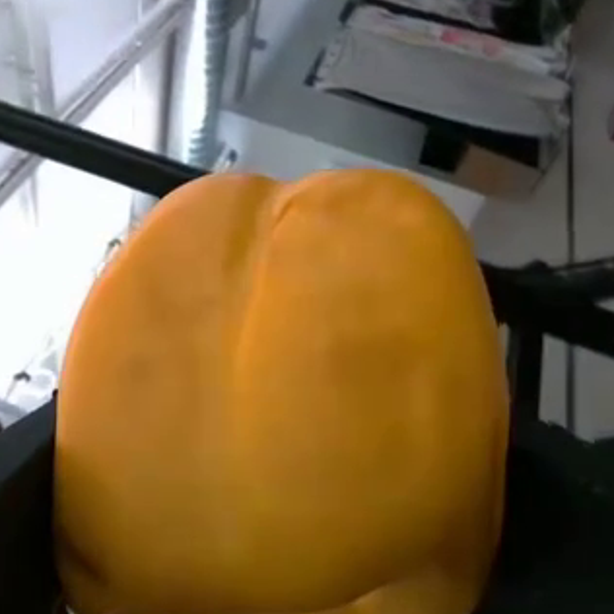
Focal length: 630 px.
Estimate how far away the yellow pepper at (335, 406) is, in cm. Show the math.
Real span ≈ 6.2 cm
Edge pixels: (57, 406), (508, 406)
Span in pixels = 508 - 57 = 451 px
Distance = focal length × real span / span in pixels = 630 × 6.2 / 451 = 8.7 cm
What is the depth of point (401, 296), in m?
0.086
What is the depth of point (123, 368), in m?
0.088
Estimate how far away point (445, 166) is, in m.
5.449
